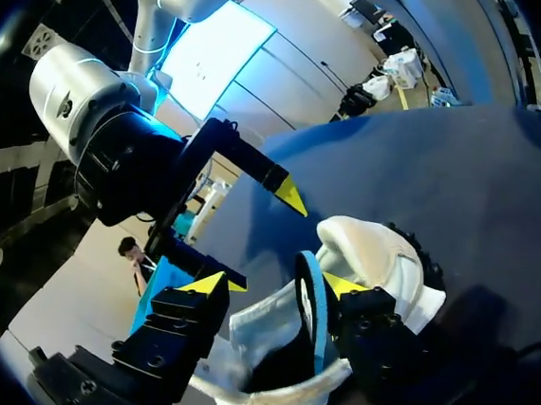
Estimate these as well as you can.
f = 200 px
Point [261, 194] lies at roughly 59.0 cm from the camera.
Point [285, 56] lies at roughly 183.0 cm from the camera.
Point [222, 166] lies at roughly 216.5 cm from the camera.
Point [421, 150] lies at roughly 20.5 cm from the camera.
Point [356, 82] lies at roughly 205.4 cm from the camera.
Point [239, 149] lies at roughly 15.5 cm from the camera.
